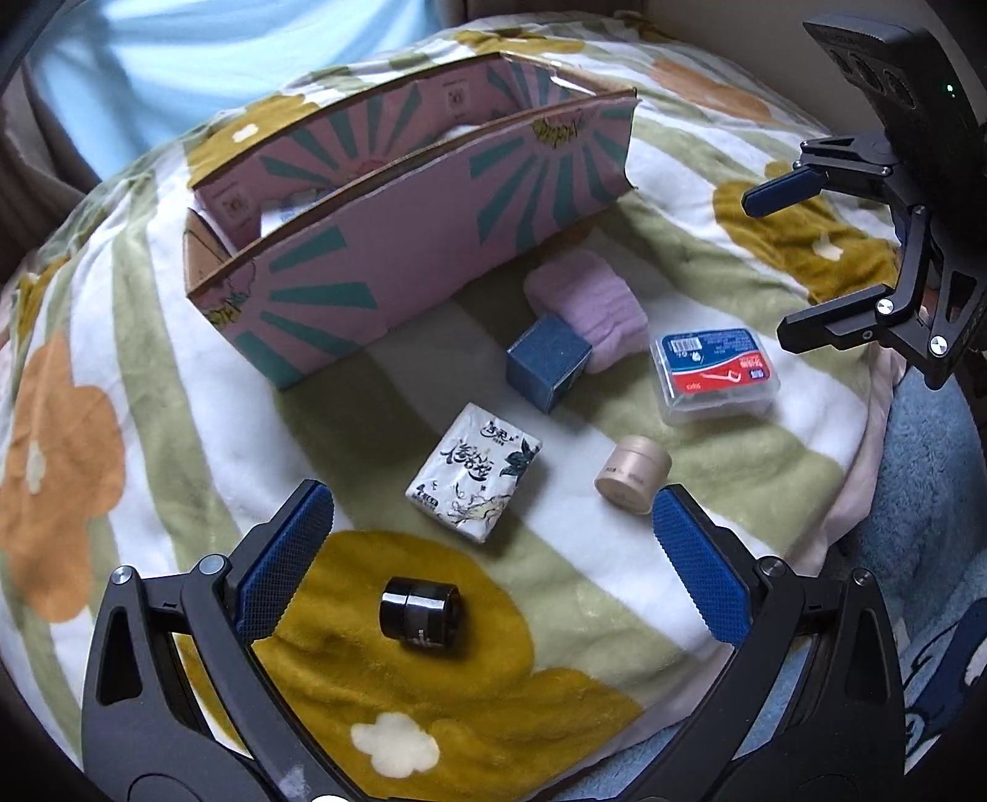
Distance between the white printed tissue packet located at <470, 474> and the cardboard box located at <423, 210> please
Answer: The distance is about 13.9 cm.
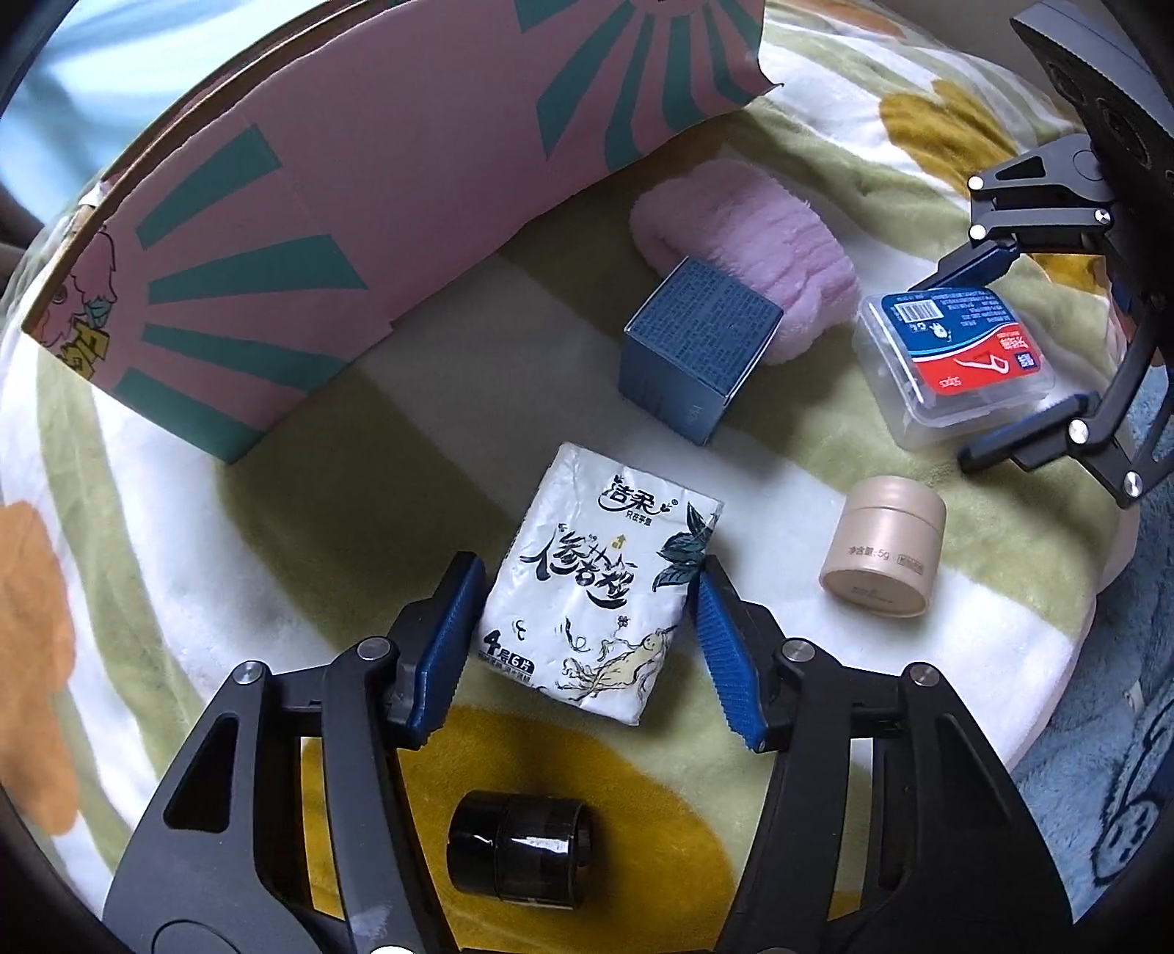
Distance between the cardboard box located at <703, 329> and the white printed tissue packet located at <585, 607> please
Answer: The distance is about 7.8 cm.
